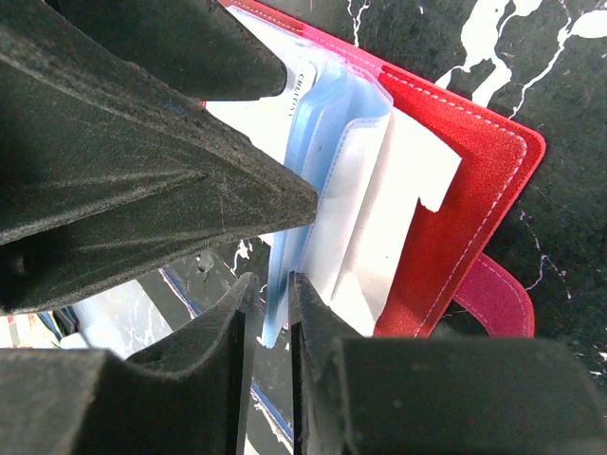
<question>Give the depth of the spot at (430,250) relative to the camera. [millimeters] No need to be exact. Reply in plain English.</question>
<answer>Estimated at 150 millimetres.</answer>
<question>Tell me the distance from the camera to the spot at (364,291). [millimeters] No need to be exact. Reply in plain English.</question>
<answer>Depth: 158 millimetres.</answer>
<question>Verify: the spot at (119,348) has smaller depth from the camera than the spot at (578,86). Reply YES or NO.</question>
<answer>NO</answer>
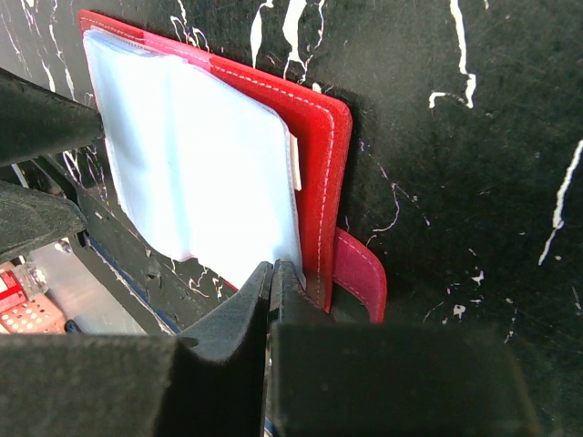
<question>Give the depth of the spot at (205,199) relative to the camera. [millimeters] No need to be exact. Reply in plain English.</question>
<answer>Estimated at 160 millimetres.</answer>
<question>Tell me the distance from the camera to the spot at (373,101). [millimeters] No need to be exact. Reply in plain English.</question>
<answer>Depth: 101 millimetres.</answer>
<question>Verify: the spot at (130,97) has smaller depth from the camera than the spot at (409,276). Reply YES or NO.</question>
<answer>NO</answer>
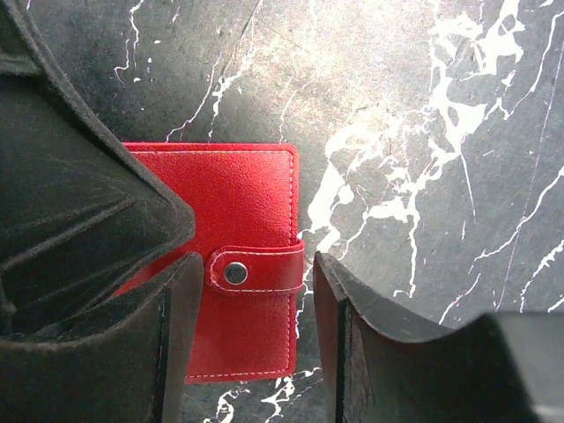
<question>Give the depth of the spot at (222,226) relative to the camera. [millimeters] No need to be exact. Reply in plain English.</question>
<answer>Estimated at 153 millimetres.</answer>
<question>Tell me the distance from the camera to the spot at (276,323). [millimeters] No need to be exact. Reply in plain English.</question>
<answer>Depth: 166 millimetres.</answer>
<question>Verify: the spot at (319,236) has smaller depth from the camera than the spot at (138,66). Reply YES or NO.</question>
<answer>NO</answer>
